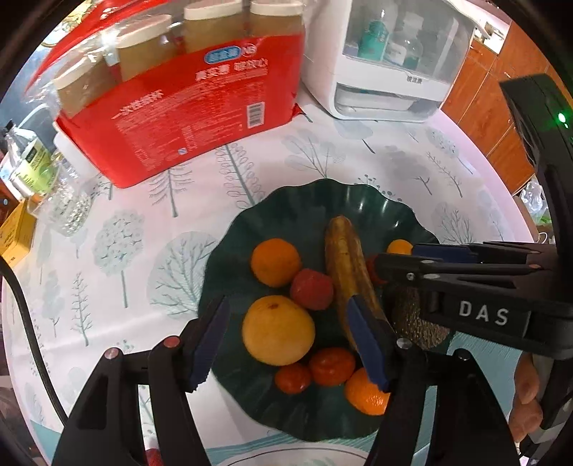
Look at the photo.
To get to the large yellow fruit located at x=278, y=330, which way along the depth axis does the dark green wavy plate located at x=315, y=201 move, closer to the camera or farther from it? closer
At a 0.7 in opening, is the dark red fruit located at x=311, y=289 narrow enough for the gripper fingers? no
which way does the large yellow fruit located at x=278, y=330 move in the image to get to the dark green wavy plate located at x=315, y=201, up or down? up
Relative to the dark green wavy plate located at x=315, y=201, how far left/right, up/down and forward/back is the spotted banana located at x=346, y=265, using the camera's directions? right by 0.7 in, down by 2.3 in, back by 1.8 in
Up or down in the image: which way must the dark red fruit located at x=311, y=289 move to reach the dark green wavy plate located at x=315, y=201? up
